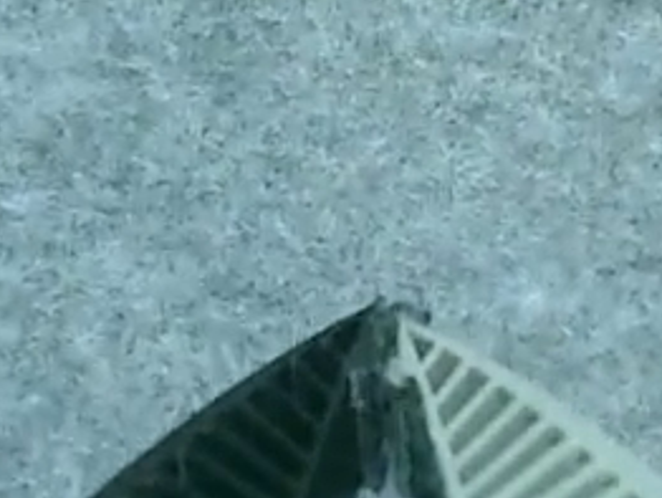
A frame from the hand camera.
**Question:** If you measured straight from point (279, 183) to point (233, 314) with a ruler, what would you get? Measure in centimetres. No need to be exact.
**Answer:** 2

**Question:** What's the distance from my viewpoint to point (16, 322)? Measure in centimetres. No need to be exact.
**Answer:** 18

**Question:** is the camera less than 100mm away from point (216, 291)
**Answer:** No

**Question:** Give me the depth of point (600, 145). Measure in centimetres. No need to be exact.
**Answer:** 16

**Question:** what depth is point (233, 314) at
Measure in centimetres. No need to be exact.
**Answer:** 17

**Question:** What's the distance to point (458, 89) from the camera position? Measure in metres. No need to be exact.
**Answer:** 0.17

